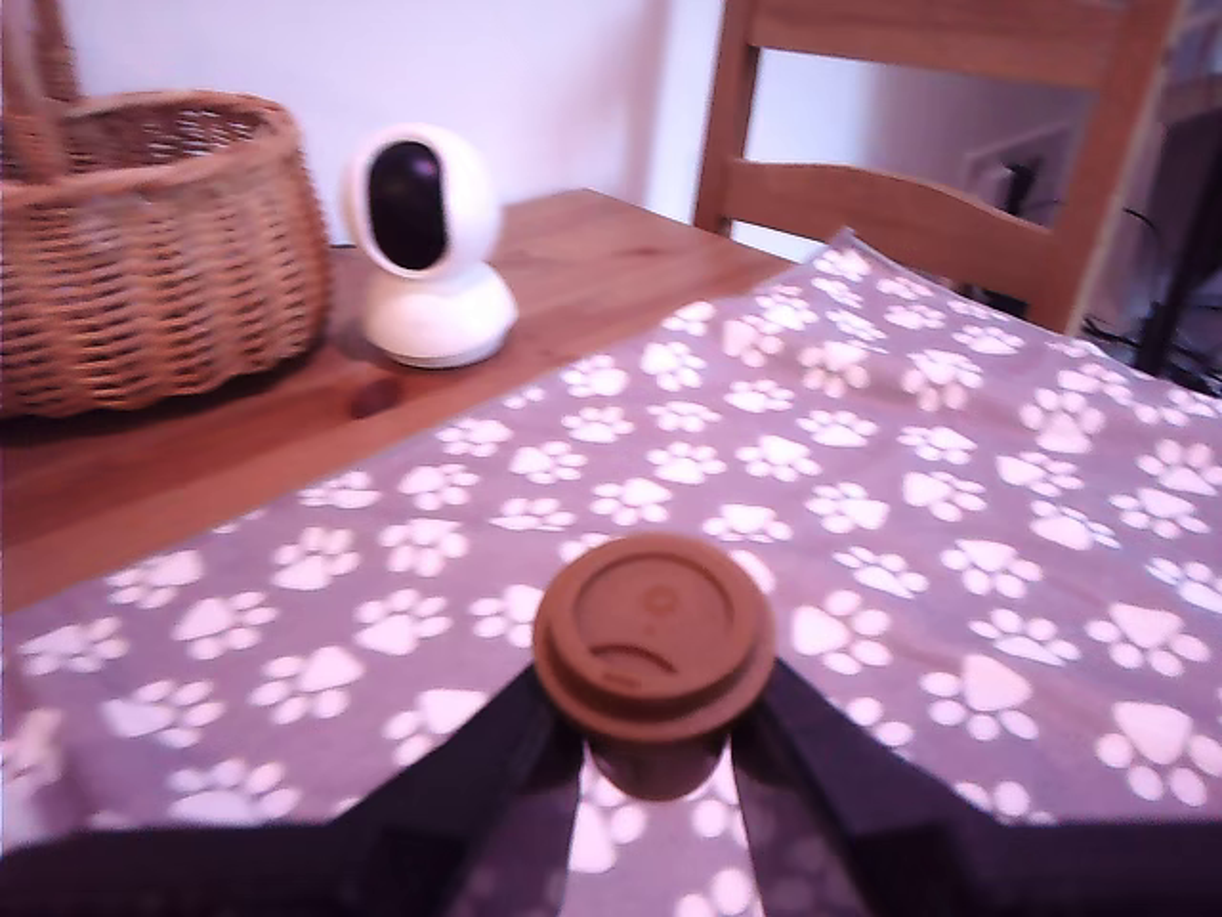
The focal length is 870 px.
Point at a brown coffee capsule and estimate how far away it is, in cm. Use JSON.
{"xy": [653, 639], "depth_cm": 10.7}
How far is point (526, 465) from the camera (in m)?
0.381
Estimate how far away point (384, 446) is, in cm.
40.1
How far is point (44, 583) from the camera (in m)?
0.325
